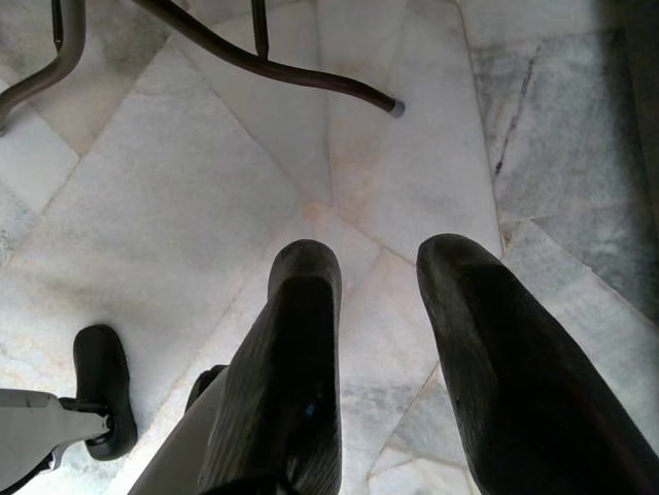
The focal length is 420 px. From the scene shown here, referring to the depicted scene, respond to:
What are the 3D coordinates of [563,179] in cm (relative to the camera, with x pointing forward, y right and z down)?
(65.5, 36.8, -10.0)

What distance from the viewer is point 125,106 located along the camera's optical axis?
61.9cm

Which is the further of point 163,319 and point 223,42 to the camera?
point 163,319

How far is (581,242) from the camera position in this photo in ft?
2.141

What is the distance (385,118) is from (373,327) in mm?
322

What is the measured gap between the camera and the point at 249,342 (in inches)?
3.03

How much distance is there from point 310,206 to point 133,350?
336 millimetres

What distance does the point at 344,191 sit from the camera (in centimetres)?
63.8

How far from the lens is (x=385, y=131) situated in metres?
0.642

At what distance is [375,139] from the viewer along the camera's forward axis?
0.641 m

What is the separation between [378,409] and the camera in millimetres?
635

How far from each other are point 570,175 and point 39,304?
0.832m

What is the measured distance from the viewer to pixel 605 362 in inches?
25.68

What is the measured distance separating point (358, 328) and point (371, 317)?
1.01 inches

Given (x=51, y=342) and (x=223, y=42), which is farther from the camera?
(x=51, y=342)

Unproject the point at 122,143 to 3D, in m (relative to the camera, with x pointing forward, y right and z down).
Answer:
(0.618, -0.309, -0.148)

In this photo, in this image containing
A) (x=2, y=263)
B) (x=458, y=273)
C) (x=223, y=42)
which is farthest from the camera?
(x=2, y=263)

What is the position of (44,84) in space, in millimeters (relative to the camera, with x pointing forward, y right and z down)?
(589, -404, -225)

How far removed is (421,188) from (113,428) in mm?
570

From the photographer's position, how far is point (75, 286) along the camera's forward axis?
2.008 feet

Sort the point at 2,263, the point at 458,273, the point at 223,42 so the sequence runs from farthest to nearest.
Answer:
1. the point at 2,263
2. the point at 223,42
3. the point at 458,273

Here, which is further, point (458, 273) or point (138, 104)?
point (138, 104)

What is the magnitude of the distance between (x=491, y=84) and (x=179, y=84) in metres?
0.481
